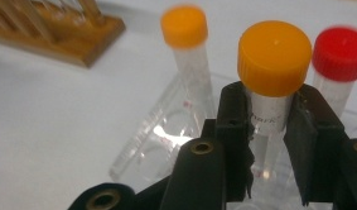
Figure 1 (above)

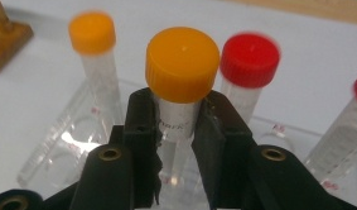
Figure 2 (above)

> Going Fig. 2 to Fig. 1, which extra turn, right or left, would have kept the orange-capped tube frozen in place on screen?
right
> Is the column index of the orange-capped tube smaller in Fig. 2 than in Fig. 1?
yes
